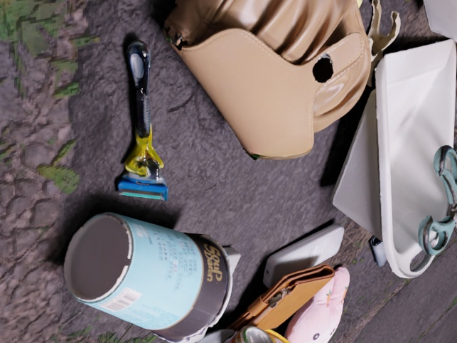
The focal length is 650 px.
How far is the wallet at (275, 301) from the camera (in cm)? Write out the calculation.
Edges: (229, 327), (333, 268)
Physical size across the line of sight ≈ 16.1 cm
Size in pixels = √((333 - 229)² + (327 - 268)²) = 120 px
Distance from the camera = focal length × physical size / size in pixels = 650 × 16.1 / 120 = 87.2 cm
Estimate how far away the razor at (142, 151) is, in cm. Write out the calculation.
Edges: (142, 40), (142, 198)
Physical size across the line of sight ≈ 12.6 cm
Size in pixels = 198 - 40 = 158 px
Distance from the camera = focal length × physical size / size in pixels = 650 × 12.6 / 158 = 51.8 cm
